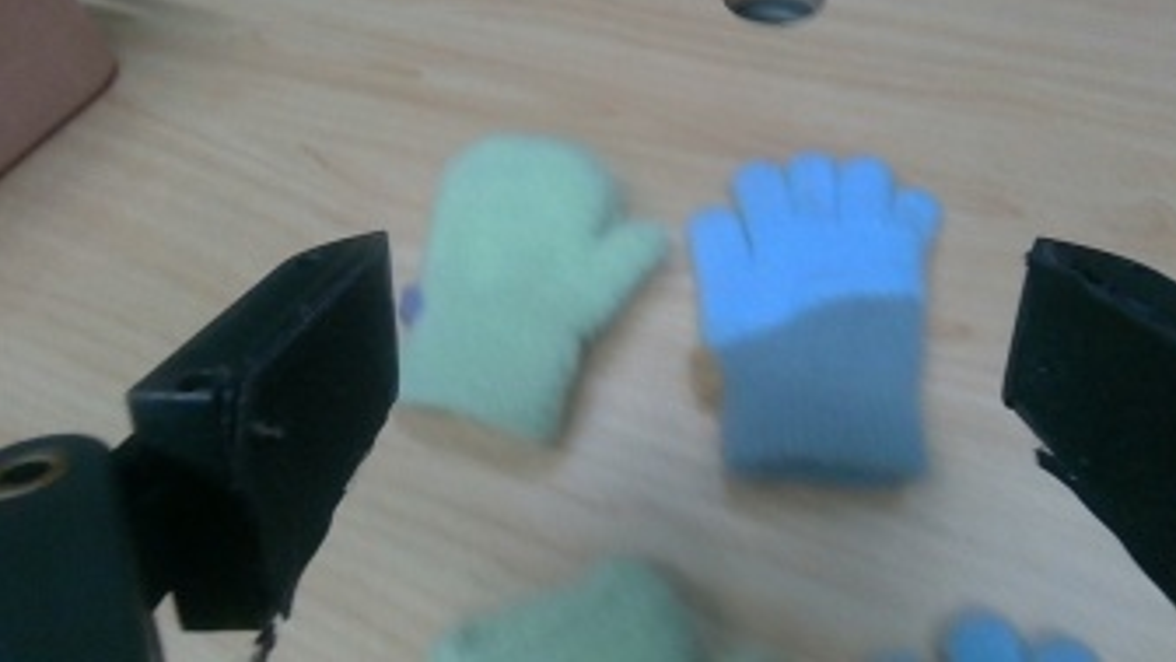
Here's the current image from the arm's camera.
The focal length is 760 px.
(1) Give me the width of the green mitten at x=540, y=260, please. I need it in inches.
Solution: Probably around 2.7 inches.
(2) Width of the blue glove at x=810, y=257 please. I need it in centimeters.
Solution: 7.0 centimeters or so.
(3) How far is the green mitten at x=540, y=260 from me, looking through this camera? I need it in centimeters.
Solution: That's 25.7 centimeters.
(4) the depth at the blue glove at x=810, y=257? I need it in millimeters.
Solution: Its depth is about 260 millimeters.
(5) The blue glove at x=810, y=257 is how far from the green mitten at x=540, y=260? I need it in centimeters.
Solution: Estimated: 9.2 centimeters.
